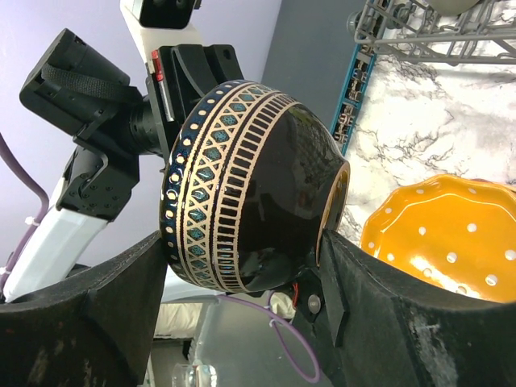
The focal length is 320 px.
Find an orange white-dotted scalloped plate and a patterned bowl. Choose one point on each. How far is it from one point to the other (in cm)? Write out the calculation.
Orange white-dotted scalloped plate: at (443, 229), depth ~ 30.2 cm
Patterned bowl: at (256, 172), depth ~ 12.0 cm
Gap in the image plane ~ 18.3 cm
Depth gap = 30.2 - 12.0 = 18.2 cm
Total distance = sqrt(gap in the image plane**2 + depth gap**2) = sqrt(18.3**2 + 18.2**2) = 25.8 cm
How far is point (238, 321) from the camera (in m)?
0.75
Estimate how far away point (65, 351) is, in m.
0.07
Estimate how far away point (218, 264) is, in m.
0.13
